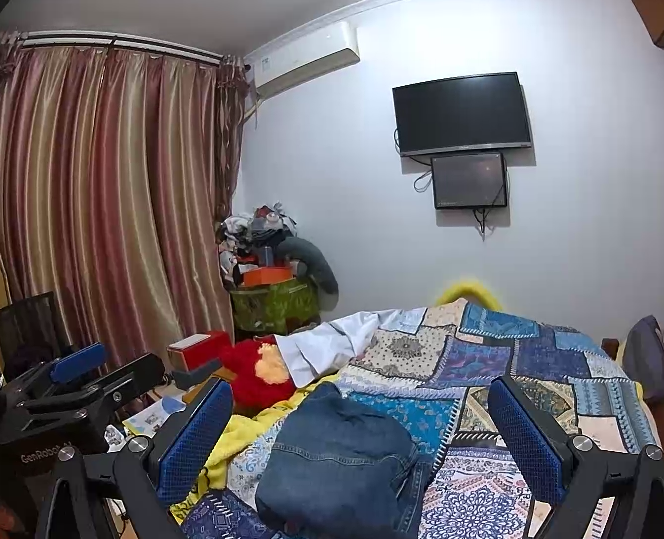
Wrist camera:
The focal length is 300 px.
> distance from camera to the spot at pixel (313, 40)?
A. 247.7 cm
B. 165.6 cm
B
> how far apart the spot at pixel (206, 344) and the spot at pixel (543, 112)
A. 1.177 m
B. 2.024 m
B
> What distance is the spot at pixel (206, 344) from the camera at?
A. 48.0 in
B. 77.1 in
A
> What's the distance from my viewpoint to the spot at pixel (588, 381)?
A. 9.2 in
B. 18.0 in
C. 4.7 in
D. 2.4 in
B
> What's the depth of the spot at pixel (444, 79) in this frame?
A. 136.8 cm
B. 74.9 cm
A
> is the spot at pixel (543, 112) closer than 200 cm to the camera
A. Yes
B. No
A
